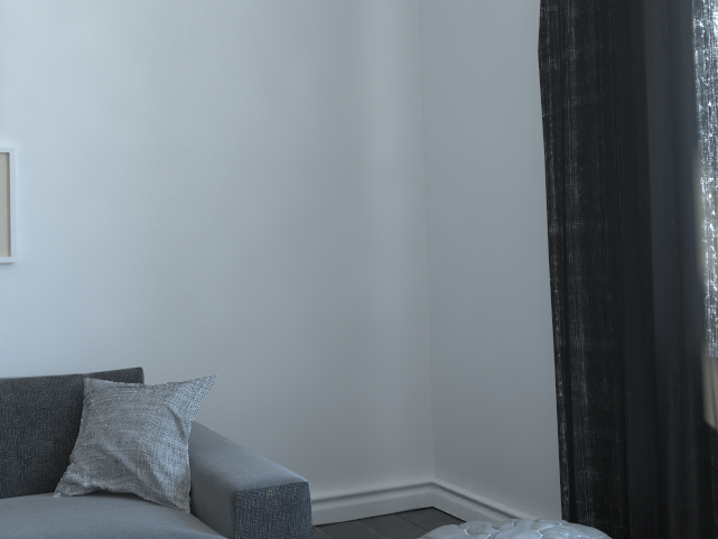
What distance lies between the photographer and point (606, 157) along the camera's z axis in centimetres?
294

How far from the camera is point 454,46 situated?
3.90m

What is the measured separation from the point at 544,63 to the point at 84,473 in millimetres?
1922

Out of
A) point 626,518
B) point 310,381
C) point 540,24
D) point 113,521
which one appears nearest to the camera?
point 113,521

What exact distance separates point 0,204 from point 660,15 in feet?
7.35

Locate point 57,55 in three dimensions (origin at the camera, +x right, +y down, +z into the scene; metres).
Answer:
(-1.08, -0.77, 3.47)

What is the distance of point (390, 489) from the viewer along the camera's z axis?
4087mm

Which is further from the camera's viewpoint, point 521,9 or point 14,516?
point 521,9

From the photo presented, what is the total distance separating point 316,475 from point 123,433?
3.91ft

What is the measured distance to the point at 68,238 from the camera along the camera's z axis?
3.51 m

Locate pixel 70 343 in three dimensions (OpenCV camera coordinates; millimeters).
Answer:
(-1032, 263, 3518)

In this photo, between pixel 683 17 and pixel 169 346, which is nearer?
pixel 683 17

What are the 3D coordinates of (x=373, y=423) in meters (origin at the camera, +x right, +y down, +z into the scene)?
(0.06, 0.62, 4.07)

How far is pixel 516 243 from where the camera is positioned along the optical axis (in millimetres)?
3600

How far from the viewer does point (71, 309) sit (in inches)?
138

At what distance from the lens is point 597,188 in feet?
9.79

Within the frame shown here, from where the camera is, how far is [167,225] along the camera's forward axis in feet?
12.0

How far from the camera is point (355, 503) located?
158 inches

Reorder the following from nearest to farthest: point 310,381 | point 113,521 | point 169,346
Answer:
point 113,521, point 169,346, point 310,381

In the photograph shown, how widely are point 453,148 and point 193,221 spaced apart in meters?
1.08

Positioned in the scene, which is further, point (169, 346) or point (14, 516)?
point (169, 346)

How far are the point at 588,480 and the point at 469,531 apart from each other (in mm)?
578

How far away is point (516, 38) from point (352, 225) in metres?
1.01
